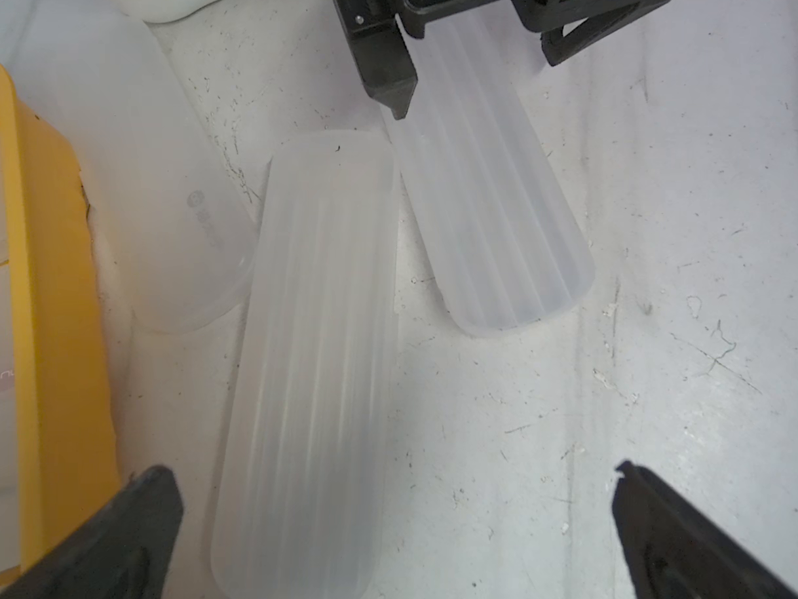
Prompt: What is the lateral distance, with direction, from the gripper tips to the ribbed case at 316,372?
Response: Left 46 mm

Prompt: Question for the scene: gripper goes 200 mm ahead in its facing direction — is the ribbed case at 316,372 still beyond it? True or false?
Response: False

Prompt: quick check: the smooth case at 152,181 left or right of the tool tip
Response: Left

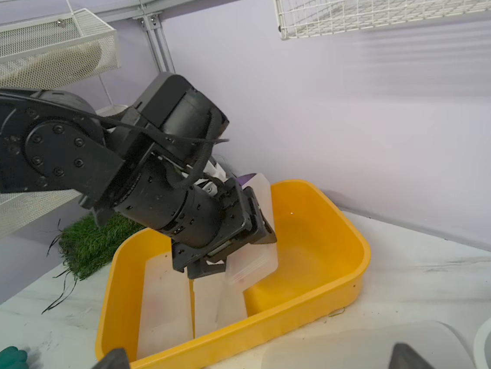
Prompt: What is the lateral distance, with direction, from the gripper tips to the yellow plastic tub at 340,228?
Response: Right 124 mm

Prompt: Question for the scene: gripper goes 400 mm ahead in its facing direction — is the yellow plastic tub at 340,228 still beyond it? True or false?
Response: False

